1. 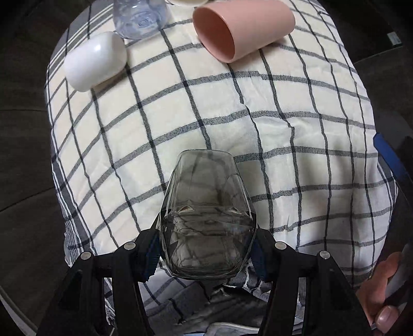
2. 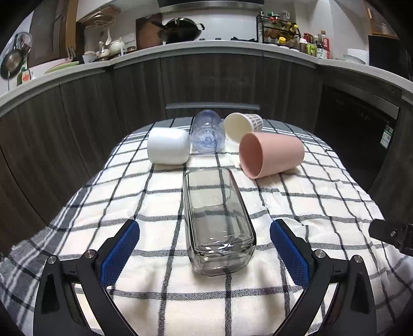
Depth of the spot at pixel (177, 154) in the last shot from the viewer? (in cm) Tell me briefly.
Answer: Depth: 25.6 centimetres.
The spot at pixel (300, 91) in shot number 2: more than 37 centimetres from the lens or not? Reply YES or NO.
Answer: YES.
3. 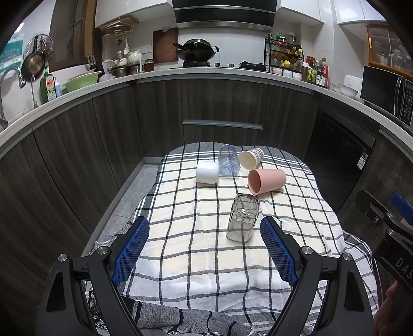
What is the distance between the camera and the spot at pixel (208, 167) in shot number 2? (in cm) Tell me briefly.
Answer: The camera is 28.1 centimetres from the spot at pixel (208, 167) in shot number 2.
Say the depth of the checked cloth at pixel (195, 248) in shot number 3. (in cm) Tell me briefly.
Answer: 31.2 centimetres from the camera.
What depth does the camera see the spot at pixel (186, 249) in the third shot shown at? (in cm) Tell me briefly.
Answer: The spot at pixel (186, 249) in the third shot shown sits about 31.0 centimetres away.
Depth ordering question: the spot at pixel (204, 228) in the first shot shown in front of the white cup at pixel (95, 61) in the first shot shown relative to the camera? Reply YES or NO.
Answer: YES.
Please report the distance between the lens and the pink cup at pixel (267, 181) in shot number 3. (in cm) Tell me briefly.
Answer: The pink cup at pixel (267, 181) in shot number 3 sits about 41.0 centimetres away.
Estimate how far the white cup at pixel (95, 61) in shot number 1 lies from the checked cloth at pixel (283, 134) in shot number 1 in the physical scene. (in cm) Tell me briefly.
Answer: Close to 22.7 centimetres.
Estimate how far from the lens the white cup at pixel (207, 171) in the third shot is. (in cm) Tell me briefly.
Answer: 44.4 centimetres from the camera.
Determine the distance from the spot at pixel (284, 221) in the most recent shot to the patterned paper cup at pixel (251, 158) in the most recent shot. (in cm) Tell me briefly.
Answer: My estimate is 23.2 centimetres.
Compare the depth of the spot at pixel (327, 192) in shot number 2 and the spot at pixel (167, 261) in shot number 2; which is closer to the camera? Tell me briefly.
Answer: The spot at pixel (167, 261) in shot number 2 is closest.
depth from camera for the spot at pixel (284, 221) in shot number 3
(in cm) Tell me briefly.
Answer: 36.4 centimetres.
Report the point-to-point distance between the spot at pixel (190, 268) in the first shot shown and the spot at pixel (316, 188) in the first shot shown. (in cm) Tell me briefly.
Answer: I'd say 19.0 centimetres.
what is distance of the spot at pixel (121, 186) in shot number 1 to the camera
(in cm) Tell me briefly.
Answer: 18.3 centimetres from the camera.
